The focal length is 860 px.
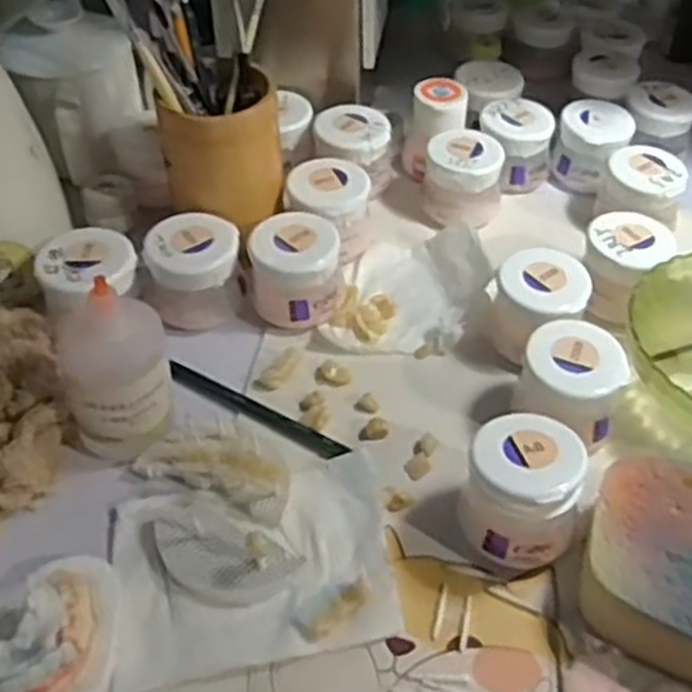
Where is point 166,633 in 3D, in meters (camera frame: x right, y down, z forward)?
(-0.074, 0.119, 0.380)

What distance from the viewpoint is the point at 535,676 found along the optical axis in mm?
365

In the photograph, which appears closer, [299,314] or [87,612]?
[87,612]

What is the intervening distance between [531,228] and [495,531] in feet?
0.808

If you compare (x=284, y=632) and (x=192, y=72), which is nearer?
(x=284, y=632)

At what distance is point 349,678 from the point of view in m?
0.367

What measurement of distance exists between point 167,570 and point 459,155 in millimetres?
302

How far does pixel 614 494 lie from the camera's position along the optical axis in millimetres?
380

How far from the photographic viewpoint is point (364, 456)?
0.426 metres

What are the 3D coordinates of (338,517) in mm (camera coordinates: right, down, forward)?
(-2, 80, 418)

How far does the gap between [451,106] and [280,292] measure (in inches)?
7.44

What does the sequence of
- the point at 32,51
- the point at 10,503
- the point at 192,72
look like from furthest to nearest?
the point at 32,51 → the point at 192,72 → the point at 10,503

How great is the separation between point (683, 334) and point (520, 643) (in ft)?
0.664

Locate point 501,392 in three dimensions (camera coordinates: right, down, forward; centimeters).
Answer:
(8.5, 2.4, 46.4)

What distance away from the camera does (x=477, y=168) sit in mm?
530

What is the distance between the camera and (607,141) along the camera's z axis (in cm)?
55.7

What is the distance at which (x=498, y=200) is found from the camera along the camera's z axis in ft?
1.883

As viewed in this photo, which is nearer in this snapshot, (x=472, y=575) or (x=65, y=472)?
(x=472, y=575)

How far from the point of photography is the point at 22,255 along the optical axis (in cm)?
49.3

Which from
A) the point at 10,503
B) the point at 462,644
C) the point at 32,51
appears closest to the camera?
the point at 462,644

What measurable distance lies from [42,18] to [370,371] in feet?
1.024

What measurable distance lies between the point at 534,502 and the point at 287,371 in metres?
0.169

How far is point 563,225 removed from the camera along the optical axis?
0.560 metres
